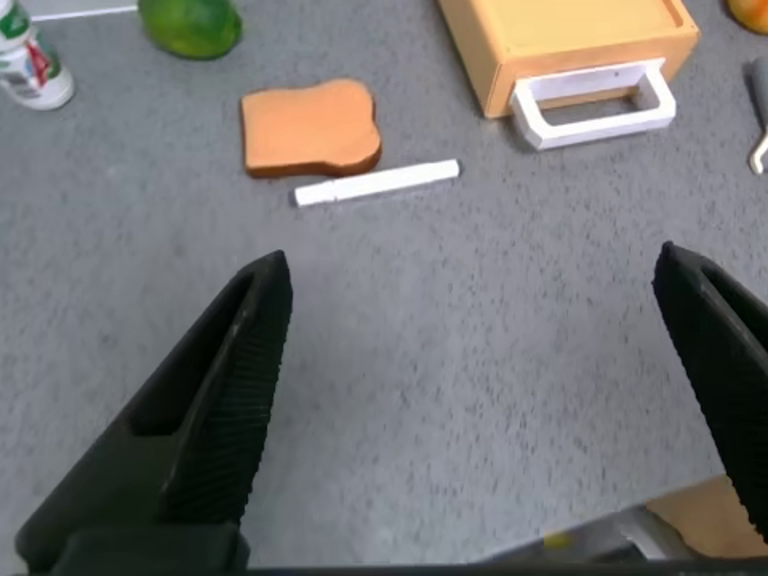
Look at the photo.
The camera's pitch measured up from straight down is 22 degrees.
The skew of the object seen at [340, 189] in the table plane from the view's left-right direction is 15 degrees.
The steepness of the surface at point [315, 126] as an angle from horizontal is 1 degree.
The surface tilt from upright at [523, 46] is 78 degrees.
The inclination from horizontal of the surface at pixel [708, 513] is 10 degrees.
